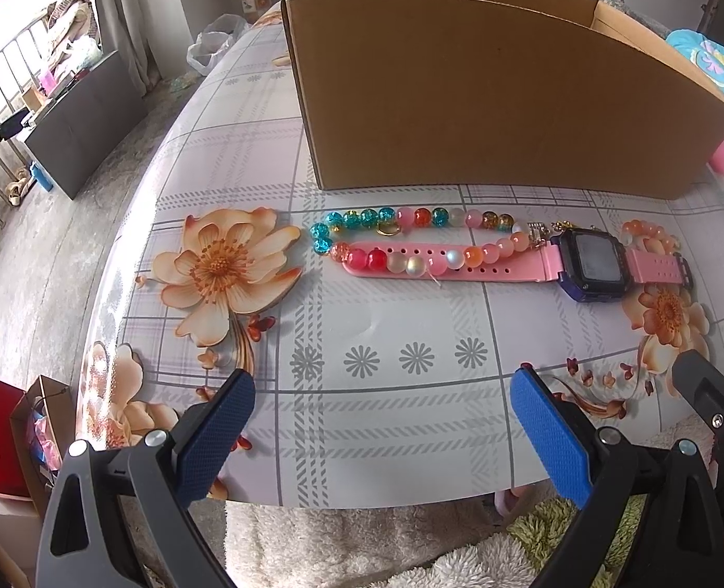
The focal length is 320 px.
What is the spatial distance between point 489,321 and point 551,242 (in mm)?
57

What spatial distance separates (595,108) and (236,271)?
208 mm

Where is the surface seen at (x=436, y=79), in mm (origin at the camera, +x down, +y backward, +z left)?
(-91, -111, -30)

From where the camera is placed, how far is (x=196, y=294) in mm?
155

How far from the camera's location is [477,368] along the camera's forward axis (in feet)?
0.446

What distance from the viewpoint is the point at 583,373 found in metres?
0.129

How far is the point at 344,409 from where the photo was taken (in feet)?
0.432

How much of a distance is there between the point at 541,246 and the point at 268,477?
0.176m

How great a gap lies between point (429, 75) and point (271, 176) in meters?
0.119

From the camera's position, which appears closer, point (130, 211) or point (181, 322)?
point (181, 322)

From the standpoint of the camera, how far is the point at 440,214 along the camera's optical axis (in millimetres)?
165

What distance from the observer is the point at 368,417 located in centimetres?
13.0

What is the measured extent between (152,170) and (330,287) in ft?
0.621

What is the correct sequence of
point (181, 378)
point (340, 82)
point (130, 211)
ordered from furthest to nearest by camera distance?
point (130, 211) > point (181, 378) > point (340, 82)

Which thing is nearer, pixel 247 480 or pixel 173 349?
pixel 247 480

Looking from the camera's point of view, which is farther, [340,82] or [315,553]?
[315,553]

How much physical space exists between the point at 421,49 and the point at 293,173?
4.56 inches

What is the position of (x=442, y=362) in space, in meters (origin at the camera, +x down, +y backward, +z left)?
(0.031, -0.138, -0.036)

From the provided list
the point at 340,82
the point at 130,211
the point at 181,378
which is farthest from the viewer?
the point at 130,211

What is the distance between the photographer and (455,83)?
0.112 metres

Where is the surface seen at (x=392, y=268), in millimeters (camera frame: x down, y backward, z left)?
(-12, -152, -15)

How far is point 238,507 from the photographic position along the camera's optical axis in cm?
16.8

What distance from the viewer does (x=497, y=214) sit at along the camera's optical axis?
17.0 cm
